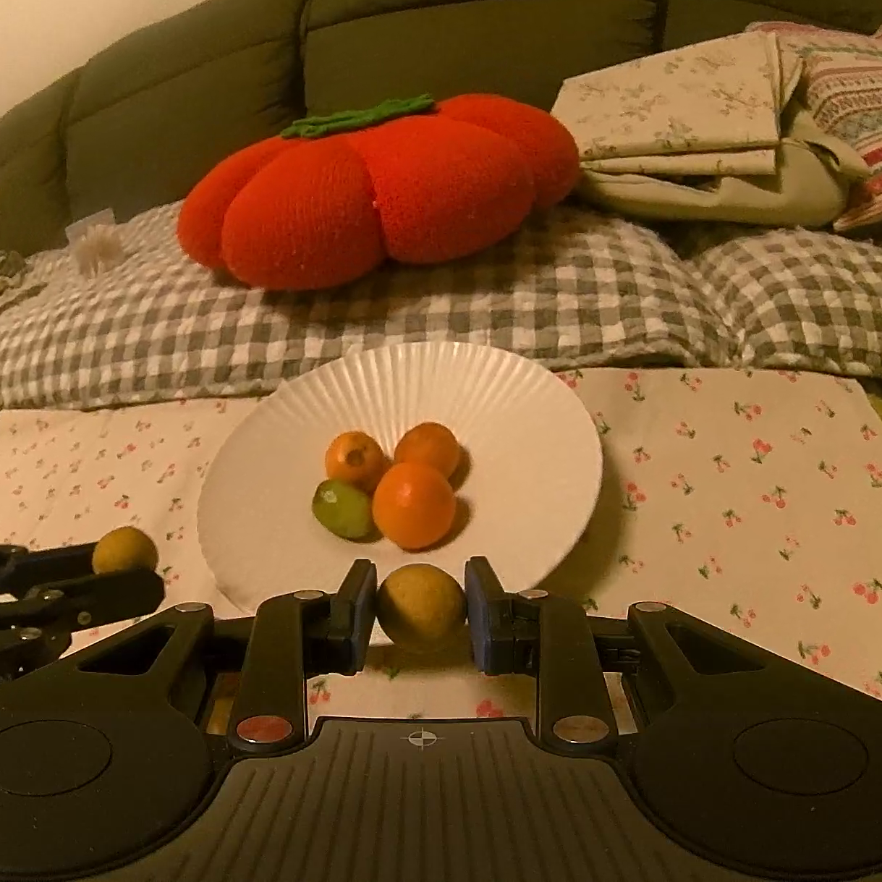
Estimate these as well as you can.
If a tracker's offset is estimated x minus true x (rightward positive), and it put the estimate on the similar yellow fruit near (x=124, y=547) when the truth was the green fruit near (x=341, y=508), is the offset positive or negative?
negative
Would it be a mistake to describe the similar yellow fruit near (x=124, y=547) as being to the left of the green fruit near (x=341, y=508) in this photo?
no
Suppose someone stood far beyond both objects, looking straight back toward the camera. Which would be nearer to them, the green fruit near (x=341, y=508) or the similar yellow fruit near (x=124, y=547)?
the green fruit
